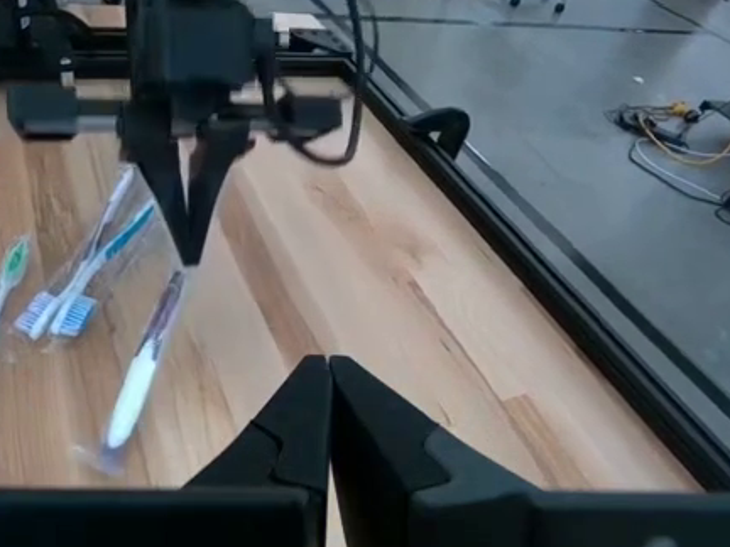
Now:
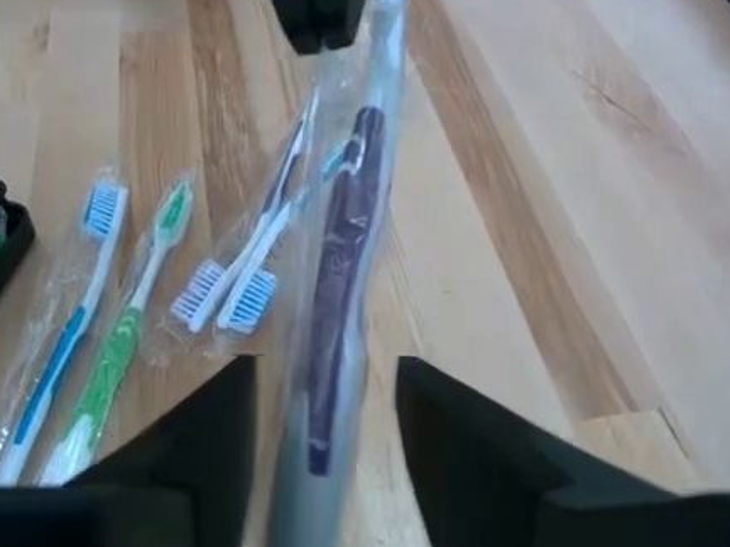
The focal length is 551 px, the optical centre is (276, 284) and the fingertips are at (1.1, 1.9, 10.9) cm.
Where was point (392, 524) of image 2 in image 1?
[179, 446]
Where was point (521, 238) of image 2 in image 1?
[261, 272]
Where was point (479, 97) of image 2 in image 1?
[235, 187]
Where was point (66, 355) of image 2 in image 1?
out of view
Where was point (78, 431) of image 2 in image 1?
out of view
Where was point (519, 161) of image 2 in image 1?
[261, 226]
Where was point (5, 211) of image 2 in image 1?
out of view
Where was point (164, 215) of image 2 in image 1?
[9, 262]
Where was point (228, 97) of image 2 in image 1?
[54, 187]
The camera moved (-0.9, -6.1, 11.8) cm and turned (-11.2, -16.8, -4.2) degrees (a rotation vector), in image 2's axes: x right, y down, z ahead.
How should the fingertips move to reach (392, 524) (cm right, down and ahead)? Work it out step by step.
In image 1: (179, 446)
Lens distortion: small
Without the rotation = (179, 446) rotated by (11.2, 16.8, 4.2) degrees = (336, 331)
Shift in y = 331 - 524 = -193 px
Pixels from centre = 331 - 284 = 47 px
Depth = (focal length * move down - pixels from centre * move ahead) / shift = (551 * (-6.1) - 47 * 11.8) / (-193) = (-3361.1 - 554.6) / (-193) = -3915.7 / (-193) = 20.3 cm
Right of the camera = (x - centre x) * depth / focal length = (392 - 276) * 20.3 / 551 = 4.3 cm
Down from the camera = (y - centre y) * depth / focal length = (524 - 284) * 20.3 / 551 = 8.8 cm
Offset = (right, down, depth) - fingertips = (4.3, 8.8, 20.3) - (1.1, 1.9, 10.9) = (3.2, 6.9, 9.4) cm
Between the fingers? no
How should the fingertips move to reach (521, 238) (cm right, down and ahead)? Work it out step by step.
In image 1: (261, 272)
Lens distortion: small
Without the rotation = (261, 272) rotated by (11.2, 16.8, 4.2) degrees = (433, 164)
Shift in x = 433 - 521 = -88 px
Pixels from centre = 433 - 276 = 157 px
Depth = (focal length * move right - pixels from centre * move ahead) / shift = (551 * (-0.9) - 157 * 11.8) / (-88) = (-495.9 - 1852.6) / (-88) = -2348.5 / (-88) = 26.7 cm
Right of the camera = (x - centre x) * depth / focal length = (521 - 276) * 26.7 / 551 = 11.9 cm
Down from the camera = (y - centre y) * depth / focal length = (238 - 284) * 26.7 / 551 = -2.2 cm
Offset = (right, down, depth) - fingertips = (11.9, -2.2, 26.7) - (1.1, 1.9, 10.9) = (10.8, -4.1, 15.8) cm
Between the fingers? no
